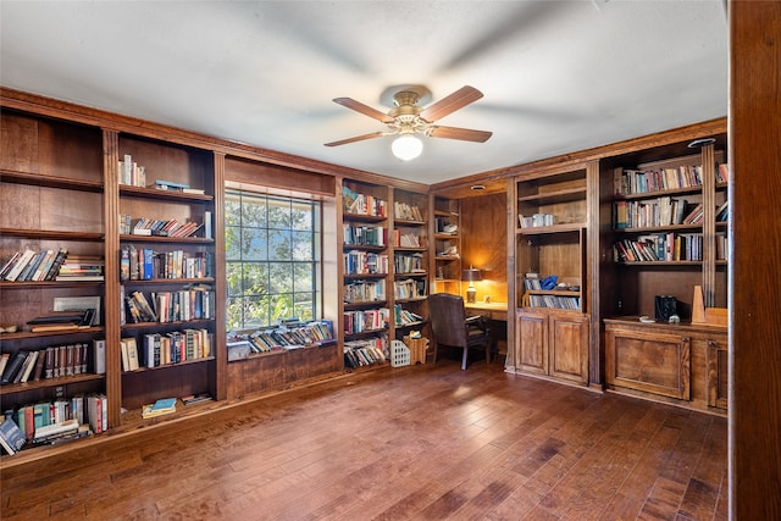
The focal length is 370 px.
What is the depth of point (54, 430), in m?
2.69
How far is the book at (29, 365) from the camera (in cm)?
264.1
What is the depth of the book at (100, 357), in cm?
286.1
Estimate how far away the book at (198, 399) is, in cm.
343.8
